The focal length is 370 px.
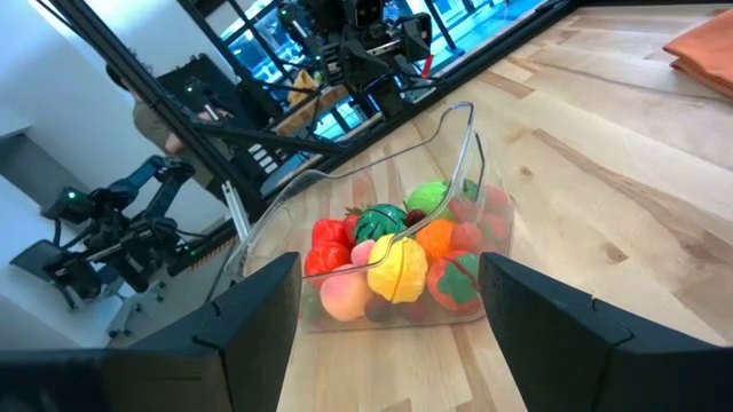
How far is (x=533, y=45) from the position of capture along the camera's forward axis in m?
0.648

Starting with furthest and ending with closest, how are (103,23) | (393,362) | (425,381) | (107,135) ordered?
(107,135) → (103,23) → (393,362) → (425,381)

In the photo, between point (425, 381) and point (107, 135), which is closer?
point (425, 381)

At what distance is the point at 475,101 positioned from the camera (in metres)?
0.606

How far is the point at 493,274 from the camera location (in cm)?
9.8

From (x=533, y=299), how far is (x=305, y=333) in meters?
0.348

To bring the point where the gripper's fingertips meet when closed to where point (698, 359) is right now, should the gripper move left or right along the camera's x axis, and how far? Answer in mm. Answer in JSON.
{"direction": "right", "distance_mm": 31}

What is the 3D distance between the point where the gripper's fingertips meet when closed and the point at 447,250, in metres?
0.193

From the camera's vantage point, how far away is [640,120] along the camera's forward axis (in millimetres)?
340

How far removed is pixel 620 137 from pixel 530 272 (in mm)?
324

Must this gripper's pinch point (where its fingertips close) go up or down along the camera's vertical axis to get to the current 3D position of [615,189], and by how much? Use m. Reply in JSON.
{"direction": "up", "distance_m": 0.032}

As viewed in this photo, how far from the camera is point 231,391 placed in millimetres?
60

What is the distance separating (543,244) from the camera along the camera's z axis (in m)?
0.299

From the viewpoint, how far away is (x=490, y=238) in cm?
31.2

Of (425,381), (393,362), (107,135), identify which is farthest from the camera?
(107,135)

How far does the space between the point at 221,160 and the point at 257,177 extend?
0.310 ft

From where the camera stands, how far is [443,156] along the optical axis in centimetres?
51.8

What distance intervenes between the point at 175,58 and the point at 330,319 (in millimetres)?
3642

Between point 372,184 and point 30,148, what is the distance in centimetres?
376.3

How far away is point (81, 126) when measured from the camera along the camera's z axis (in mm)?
3039

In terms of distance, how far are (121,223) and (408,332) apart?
0.743 meters

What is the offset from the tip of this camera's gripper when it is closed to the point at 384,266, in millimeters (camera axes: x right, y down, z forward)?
(3, 28, 183)

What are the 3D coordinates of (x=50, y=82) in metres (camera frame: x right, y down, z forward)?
(-2.471, -0.964, 2.892)

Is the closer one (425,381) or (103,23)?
(425,381)

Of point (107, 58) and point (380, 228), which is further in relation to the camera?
point (107, 58)

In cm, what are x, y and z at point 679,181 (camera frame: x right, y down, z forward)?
(22.7, -1.8, 26.8)

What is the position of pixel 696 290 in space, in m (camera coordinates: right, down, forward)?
(0.186, 0.047, 0.208)
